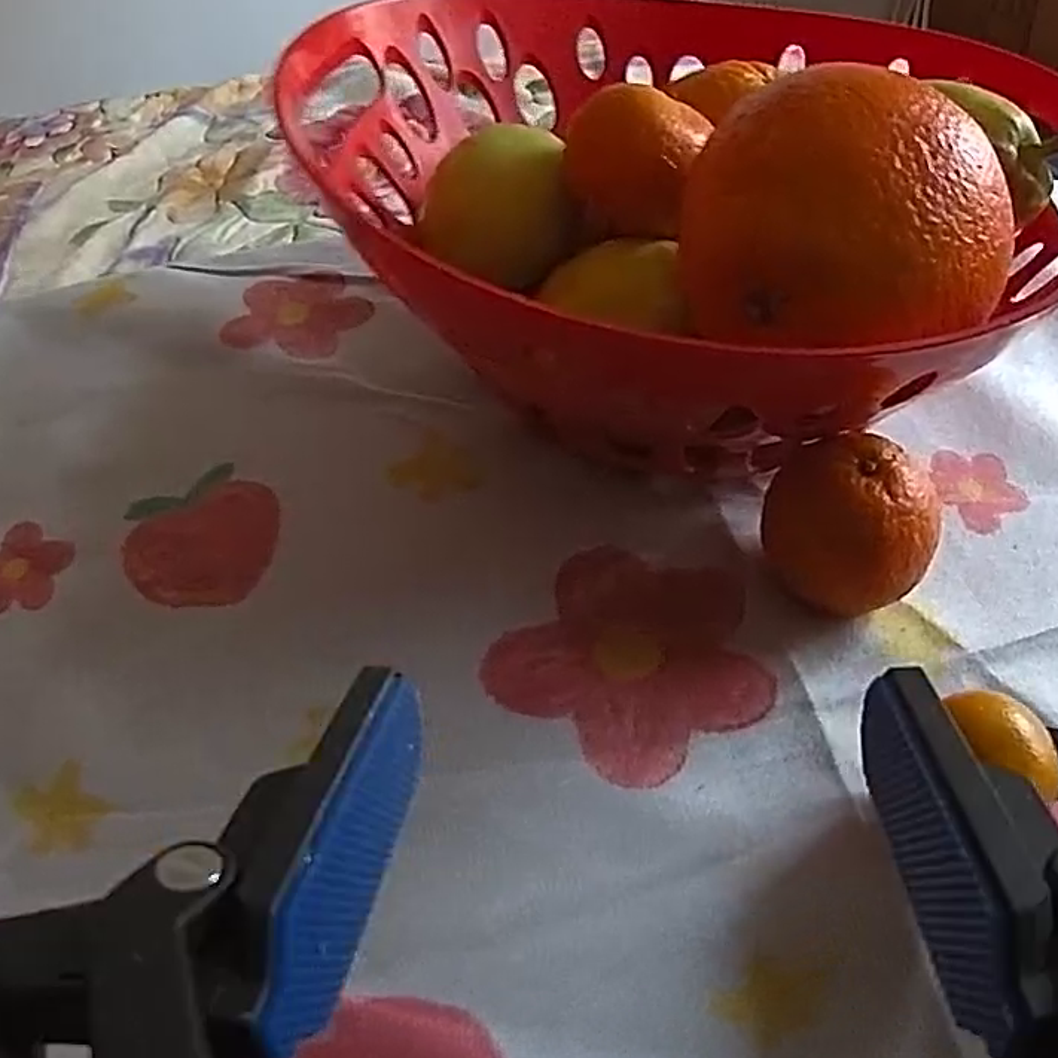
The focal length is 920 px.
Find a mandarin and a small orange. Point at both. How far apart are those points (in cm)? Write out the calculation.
Mandarin: at (850, 523), depth: about 21.1 cm
Small orange: at (1014, 738), depth: about 17.7 cm
Offset across the image: about 5.4 cm
Depth offset = 21.1 - 17.7 = 3.4 cm
Distance = sqrt(offset across the image^2 + depth offset^2) = sqrt(5.4^2 + 3.4^2) = 6.4 cm
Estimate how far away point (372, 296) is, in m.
0.319
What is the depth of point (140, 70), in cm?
165.8
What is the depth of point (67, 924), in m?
0.063
